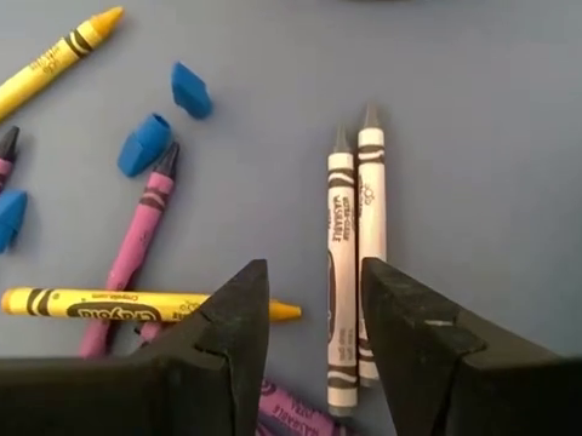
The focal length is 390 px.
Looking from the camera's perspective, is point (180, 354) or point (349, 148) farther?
point (349, 148)

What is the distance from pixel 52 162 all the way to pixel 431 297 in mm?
144

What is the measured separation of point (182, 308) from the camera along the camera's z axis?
126mm

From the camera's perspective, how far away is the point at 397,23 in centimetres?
14.6

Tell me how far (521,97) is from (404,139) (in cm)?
4.1

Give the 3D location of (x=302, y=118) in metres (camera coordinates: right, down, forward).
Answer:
(0.004, -0.036, 0.143)

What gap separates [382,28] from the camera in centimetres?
14.6

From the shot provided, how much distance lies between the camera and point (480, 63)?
0.140 meters

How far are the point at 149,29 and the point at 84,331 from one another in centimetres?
11.8

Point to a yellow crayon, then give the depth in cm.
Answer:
(132,302), 12.7 cm

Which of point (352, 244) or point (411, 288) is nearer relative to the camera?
point (411, 288)

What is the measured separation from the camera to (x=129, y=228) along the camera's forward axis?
0.448 ft

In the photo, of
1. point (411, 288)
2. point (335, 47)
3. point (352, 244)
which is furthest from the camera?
point (335, 47)

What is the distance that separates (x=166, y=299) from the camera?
0.419 ft

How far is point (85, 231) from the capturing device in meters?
0.143

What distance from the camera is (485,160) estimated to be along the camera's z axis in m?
0.133

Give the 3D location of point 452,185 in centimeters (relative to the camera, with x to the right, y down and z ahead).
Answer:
(5.3, -1.1, 13.3)
